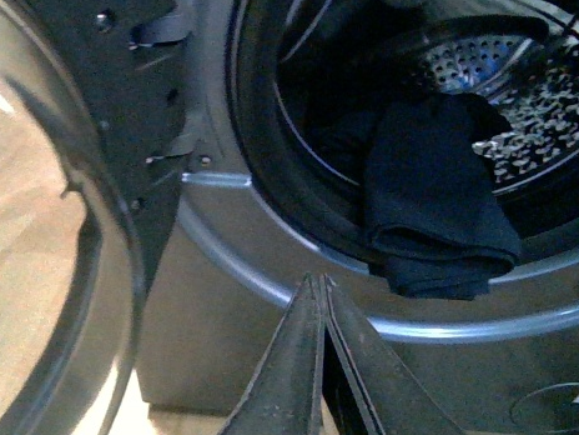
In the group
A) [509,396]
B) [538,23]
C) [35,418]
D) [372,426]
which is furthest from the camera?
[538,23]

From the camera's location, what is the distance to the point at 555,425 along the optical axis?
61.9cm

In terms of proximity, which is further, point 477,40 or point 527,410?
point 477,40

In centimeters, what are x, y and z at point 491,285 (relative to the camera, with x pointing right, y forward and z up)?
(18.7, 47.5, -6.3)

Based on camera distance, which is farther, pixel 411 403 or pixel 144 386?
pixel 144 386

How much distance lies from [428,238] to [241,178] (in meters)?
0.168

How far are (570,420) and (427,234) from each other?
363mm

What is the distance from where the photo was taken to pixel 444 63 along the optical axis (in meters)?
0.793

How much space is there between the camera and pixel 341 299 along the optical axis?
0.090m

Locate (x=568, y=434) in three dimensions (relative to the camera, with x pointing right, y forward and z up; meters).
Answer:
(0.339, 0.631, -0.263)

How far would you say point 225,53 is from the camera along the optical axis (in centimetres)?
33.8

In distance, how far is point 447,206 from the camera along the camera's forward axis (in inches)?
17.59

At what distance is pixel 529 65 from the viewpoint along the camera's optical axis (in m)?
0.739

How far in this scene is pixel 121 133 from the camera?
0.277 metres

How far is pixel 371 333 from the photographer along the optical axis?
81 mm

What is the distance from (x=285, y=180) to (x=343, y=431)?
346mm

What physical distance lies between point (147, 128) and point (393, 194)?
24.1 cm

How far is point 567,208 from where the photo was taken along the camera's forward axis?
454 millimetres

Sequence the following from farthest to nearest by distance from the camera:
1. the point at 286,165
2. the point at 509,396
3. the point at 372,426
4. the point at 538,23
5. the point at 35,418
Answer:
the point at 538,23, the point at 509,396, the point at 286,165, the point at 35,418, the point at 372,426

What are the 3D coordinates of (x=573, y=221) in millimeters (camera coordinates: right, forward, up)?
(246, 443, -3)

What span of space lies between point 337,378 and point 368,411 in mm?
12

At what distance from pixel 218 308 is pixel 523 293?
0.292m
